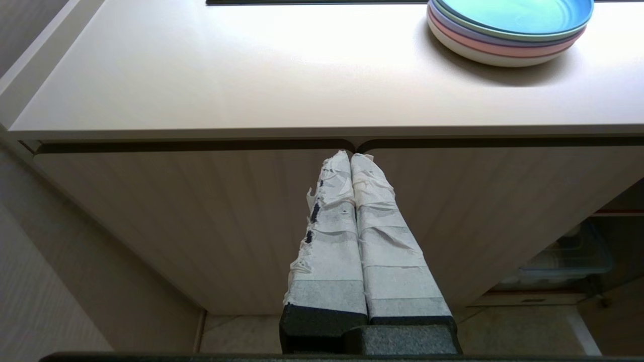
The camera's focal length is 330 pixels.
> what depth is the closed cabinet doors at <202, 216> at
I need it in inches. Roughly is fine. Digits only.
21
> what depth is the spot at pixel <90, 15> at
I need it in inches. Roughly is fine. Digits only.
20
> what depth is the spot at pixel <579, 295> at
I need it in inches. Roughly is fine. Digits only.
42
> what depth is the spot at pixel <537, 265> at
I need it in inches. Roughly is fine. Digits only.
38
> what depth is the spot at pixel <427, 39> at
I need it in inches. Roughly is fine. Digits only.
19
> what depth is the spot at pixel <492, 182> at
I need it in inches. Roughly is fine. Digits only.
18
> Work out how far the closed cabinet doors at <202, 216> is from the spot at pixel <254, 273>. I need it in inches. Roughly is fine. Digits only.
11
